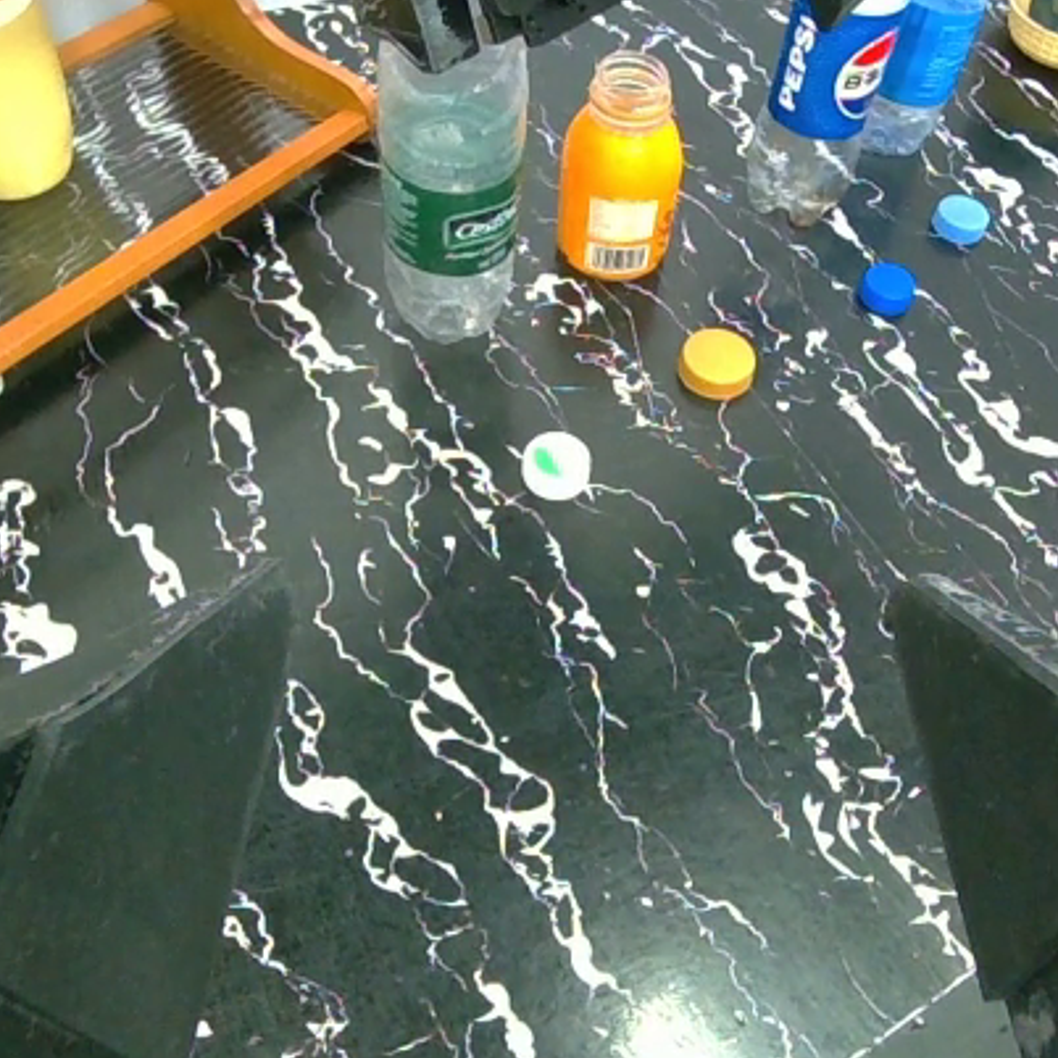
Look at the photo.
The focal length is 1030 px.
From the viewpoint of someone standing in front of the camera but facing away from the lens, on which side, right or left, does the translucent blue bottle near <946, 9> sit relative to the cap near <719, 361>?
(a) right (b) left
a
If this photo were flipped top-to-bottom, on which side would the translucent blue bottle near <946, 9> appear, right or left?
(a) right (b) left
a
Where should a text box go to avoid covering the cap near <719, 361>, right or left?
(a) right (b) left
b
